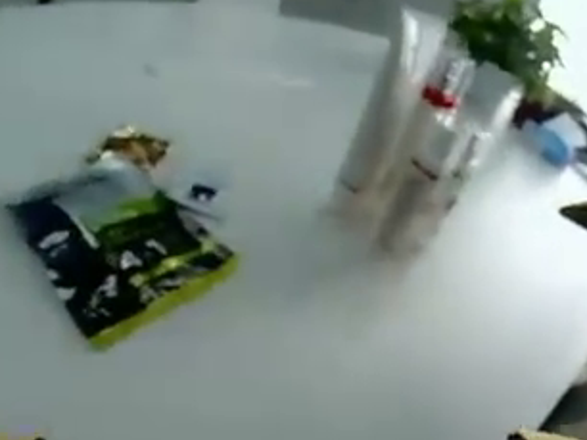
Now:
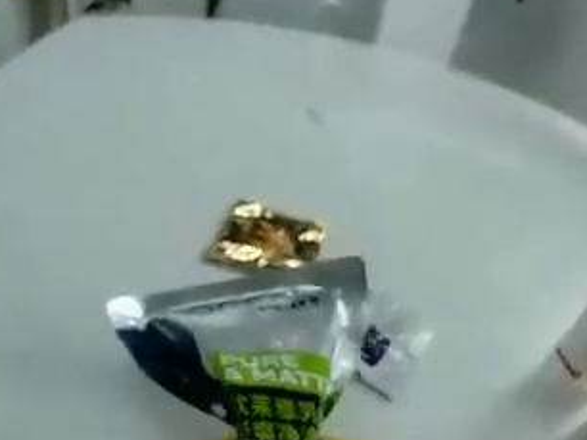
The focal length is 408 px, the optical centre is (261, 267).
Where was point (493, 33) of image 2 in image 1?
out of view
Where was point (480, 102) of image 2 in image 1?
[295, 38]
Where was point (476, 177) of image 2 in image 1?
[284, 93]
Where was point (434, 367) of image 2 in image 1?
[253, 204]
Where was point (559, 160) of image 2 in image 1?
[369, 74]
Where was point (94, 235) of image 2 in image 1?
[9, 170]
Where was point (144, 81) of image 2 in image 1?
[10, 66]
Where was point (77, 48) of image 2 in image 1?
out of view
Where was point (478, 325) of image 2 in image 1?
[285, 180]
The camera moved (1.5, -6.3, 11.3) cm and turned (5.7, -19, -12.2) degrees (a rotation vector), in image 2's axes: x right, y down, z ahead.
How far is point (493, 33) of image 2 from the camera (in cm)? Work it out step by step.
Match in image 1: out of view, so can't triangulate
Depth ~ 230.2 cm
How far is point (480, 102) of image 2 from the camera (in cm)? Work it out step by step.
Match in image 1: (295, 38)
Lens distortion: too large to triangulate
Depth ~ 69.9 cm
